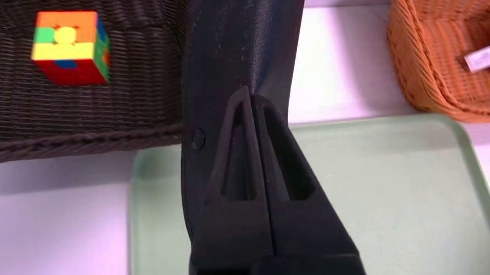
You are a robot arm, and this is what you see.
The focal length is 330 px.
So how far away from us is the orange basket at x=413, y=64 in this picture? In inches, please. Close to 13.6 in.
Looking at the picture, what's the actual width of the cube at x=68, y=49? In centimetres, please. Just about 7.3 cm.
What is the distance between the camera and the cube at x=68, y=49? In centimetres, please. Somewhere near 30.5 cm.
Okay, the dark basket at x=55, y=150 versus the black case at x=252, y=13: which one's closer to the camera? Should be the black case.
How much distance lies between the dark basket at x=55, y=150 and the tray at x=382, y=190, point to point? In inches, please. Looks like 13.0 in.
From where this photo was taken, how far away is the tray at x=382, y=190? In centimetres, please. Maybe 35.6 cm.
